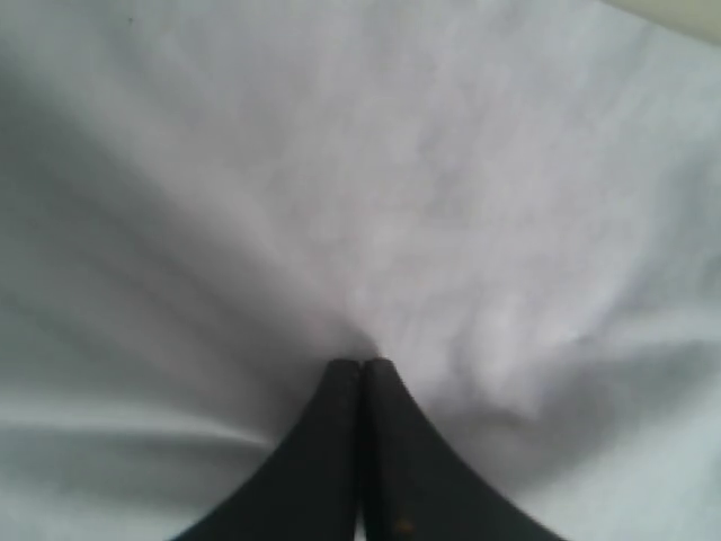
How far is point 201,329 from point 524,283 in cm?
6.9

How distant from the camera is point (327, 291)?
0.391 ft

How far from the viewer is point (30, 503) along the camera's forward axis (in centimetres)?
11.8

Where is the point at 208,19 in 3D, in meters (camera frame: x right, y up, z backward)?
(-0.030, 0.046, -0.113)

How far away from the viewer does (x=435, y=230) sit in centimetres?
11.8

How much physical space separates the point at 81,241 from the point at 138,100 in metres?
0.031

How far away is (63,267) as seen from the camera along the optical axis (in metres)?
0.114

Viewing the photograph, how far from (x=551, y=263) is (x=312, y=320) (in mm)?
52

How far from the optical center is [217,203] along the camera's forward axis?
11.6cm

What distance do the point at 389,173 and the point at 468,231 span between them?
0.068 ft

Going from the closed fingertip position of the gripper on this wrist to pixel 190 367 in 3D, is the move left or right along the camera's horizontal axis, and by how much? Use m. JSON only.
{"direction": "left", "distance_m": 0.037}

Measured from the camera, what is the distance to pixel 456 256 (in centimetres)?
11.8

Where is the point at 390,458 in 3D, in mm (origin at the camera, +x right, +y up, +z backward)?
(4, -30, -80)

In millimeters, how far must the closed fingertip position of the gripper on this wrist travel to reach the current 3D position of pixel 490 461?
31

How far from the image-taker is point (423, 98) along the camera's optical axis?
0.114 m

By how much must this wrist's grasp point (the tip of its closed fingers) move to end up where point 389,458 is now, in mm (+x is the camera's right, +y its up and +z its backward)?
(3, 4, 40)

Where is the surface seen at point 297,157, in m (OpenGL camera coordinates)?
(-0.013, 0.019, -0.115)

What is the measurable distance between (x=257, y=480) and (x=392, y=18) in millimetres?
88

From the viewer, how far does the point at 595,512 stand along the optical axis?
12.6 cm

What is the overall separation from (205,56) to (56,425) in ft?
0.269

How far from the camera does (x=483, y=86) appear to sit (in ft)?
0.372
